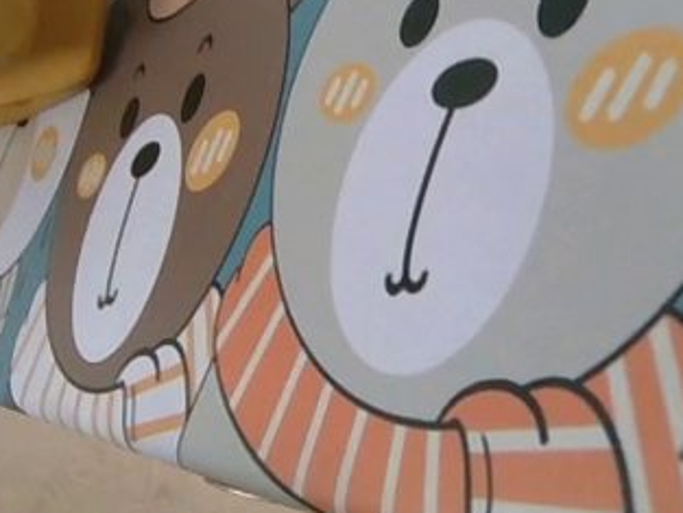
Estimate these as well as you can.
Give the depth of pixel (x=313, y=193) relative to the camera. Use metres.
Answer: About 0.076 m.
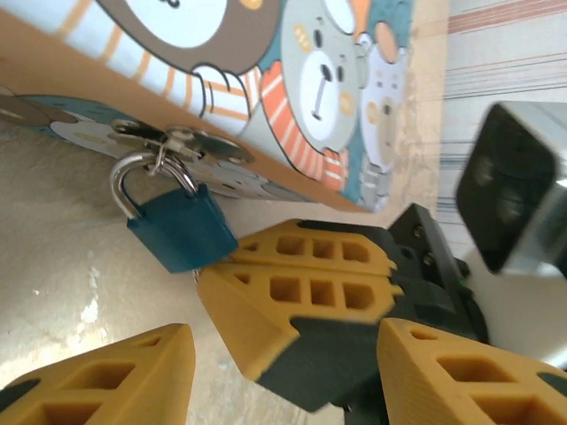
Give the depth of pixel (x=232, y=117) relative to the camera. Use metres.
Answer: About 0.066 m.
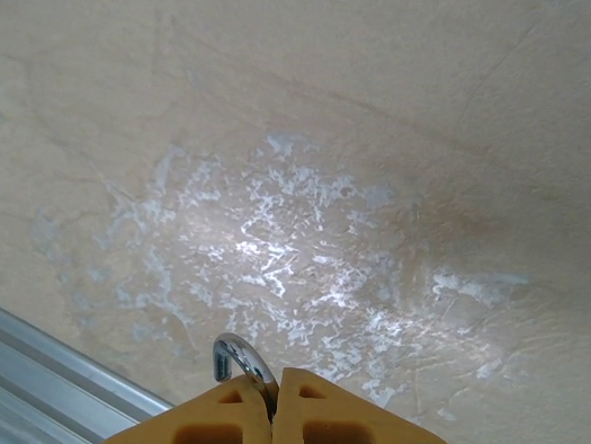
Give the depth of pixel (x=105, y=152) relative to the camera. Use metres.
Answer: About 0.183 m.
